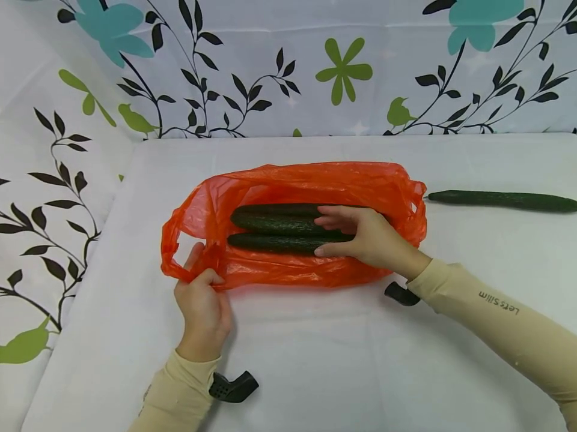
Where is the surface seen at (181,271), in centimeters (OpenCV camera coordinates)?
(-14.2, 8.3, 40.4)

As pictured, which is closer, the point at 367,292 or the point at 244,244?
the point at 367,292

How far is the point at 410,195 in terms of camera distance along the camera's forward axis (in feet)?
1.327

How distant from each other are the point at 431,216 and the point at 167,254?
1.476ft

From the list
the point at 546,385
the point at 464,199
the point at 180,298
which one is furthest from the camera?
the point at 464,199

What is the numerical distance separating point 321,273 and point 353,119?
37.8 cm

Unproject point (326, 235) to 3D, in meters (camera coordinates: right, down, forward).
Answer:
(0.065, 0.036, 0.479)

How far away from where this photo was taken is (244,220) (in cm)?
51.0

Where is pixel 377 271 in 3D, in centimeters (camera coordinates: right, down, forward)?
(14.1, 9.8, 44.6)

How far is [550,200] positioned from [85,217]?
0.839 metres

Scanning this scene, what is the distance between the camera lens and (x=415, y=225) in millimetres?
410

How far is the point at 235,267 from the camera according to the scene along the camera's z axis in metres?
0.487

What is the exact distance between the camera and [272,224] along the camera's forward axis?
49.1 centimetres

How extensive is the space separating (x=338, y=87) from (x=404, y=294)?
1.400ft

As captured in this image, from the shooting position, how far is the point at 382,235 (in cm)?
35.6

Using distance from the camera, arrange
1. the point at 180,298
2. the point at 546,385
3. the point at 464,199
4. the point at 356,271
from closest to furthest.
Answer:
1. the point at 546,385
2. the point at 180,298
3. the point at 356,271
4. the point at 464,199

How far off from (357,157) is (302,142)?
0.131 metres

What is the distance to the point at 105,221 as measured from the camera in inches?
22.93

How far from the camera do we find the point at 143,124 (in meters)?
0.665

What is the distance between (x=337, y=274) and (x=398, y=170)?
0.246 metres

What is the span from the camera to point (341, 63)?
499 mm

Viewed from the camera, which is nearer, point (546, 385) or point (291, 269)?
point (546, 385)

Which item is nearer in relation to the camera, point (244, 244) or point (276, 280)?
point (276, 280)
